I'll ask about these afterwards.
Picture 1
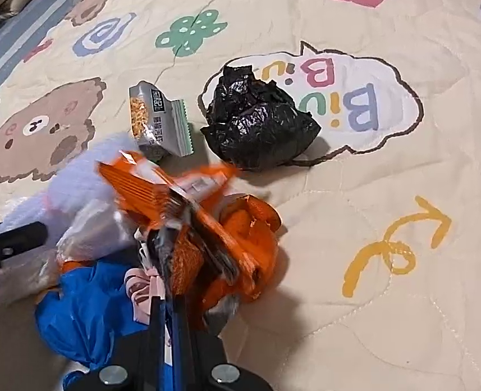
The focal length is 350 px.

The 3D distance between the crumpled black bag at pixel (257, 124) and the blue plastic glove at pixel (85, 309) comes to 16 centimeters.
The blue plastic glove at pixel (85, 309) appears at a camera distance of 18 centimeters.
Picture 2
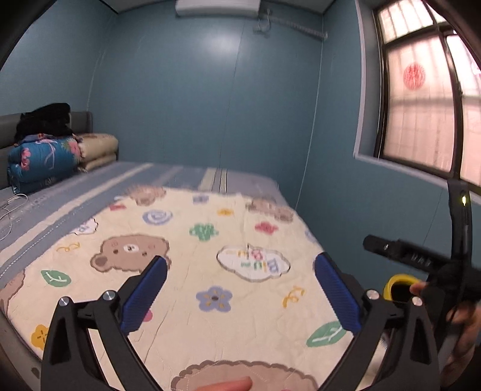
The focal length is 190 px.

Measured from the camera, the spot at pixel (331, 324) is 28 centimeters away.
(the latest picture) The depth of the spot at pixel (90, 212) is 63 centimeters.
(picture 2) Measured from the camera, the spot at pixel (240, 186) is 130 centimeters away.
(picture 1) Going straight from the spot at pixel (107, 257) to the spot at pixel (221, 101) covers 14 centimeters.
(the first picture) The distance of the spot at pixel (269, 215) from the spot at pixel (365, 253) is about 6 centimeters.
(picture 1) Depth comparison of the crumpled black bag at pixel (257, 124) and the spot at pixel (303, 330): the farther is the crumpled black bag at pixel (257, 124).
